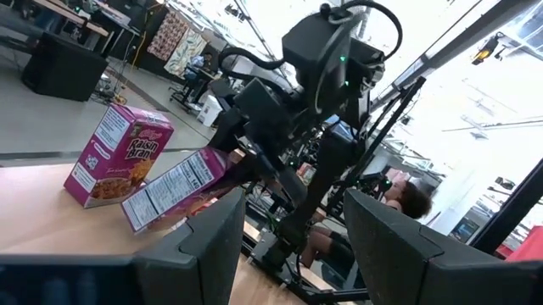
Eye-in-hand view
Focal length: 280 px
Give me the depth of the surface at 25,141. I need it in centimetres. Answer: The surface at 25,141 sits about 203.2 centimetres away.
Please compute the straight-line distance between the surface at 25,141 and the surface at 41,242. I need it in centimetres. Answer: Close to 243.2 centimetres.
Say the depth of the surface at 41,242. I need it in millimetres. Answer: Looks like 247 millimetres.
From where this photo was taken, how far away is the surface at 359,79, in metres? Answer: Depth: 0.328 metres.
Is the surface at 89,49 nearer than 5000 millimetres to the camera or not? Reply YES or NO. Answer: YES
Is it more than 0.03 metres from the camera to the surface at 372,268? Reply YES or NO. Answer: YES
